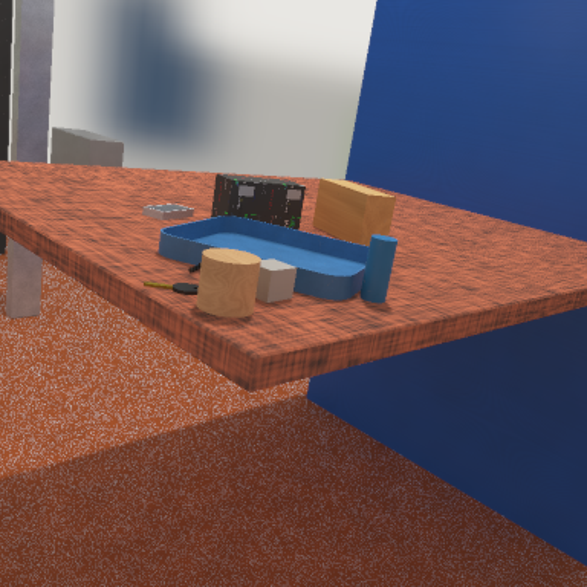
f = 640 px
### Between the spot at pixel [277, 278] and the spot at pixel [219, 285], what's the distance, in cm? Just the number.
7.8

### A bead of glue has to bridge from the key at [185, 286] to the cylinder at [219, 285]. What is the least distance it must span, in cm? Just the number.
1.2

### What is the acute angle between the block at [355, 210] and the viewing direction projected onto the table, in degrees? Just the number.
30

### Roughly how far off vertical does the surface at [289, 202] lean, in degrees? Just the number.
0

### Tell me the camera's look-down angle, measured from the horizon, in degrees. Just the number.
16

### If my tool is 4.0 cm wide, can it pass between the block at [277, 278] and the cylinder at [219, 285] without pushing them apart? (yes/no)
no

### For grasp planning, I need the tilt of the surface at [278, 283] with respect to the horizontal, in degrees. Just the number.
90

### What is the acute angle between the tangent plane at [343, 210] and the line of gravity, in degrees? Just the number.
0

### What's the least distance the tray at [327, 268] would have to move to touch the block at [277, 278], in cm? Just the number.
1.3

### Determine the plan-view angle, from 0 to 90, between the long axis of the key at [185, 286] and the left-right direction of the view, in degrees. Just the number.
23

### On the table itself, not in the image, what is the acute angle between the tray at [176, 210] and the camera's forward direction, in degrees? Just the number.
27

